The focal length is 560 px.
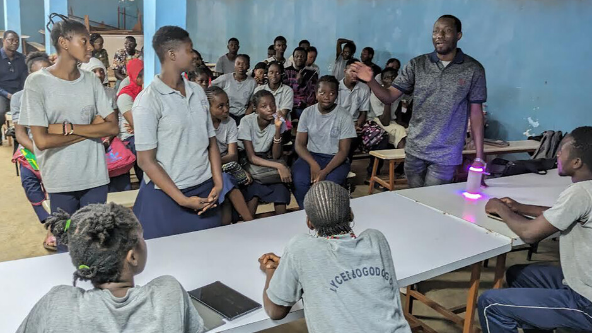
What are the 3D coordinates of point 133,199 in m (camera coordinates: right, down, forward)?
(-1.09, 0.22, 3.74)

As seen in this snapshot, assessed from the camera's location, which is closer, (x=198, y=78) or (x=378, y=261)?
(x=378, y=261)

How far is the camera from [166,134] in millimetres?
2673

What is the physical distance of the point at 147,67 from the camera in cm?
451

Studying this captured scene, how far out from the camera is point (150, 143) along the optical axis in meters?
2.63

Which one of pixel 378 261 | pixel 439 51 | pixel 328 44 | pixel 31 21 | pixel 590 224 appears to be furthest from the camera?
pixel 31 21

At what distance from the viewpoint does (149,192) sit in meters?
2.81

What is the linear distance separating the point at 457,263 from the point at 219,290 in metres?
1.07

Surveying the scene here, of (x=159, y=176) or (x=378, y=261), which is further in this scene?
(x=159, y=176)

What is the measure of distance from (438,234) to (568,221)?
57cm

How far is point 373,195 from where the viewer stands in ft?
11.0

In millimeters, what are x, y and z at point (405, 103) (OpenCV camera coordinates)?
(1303, -752, 6737)

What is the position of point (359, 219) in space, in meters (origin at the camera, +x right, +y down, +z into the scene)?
(0.32, 0.27, 2.88)

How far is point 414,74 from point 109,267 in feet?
8.58

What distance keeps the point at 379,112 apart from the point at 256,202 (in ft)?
9.01

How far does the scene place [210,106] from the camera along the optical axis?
13.4ft

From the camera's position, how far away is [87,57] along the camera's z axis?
9.45 feet

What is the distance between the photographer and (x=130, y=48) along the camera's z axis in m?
7.46

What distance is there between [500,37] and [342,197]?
5.49 m

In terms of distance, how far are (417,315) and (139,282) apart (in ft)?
6.62

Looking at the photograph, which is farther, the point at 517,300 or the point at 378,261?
the point at 517,300

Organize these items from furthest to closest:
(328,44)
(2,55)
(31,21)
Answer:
1. (31,21)
2. (328,44)
3. (2,55)

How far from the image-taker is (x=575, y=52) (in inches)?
233
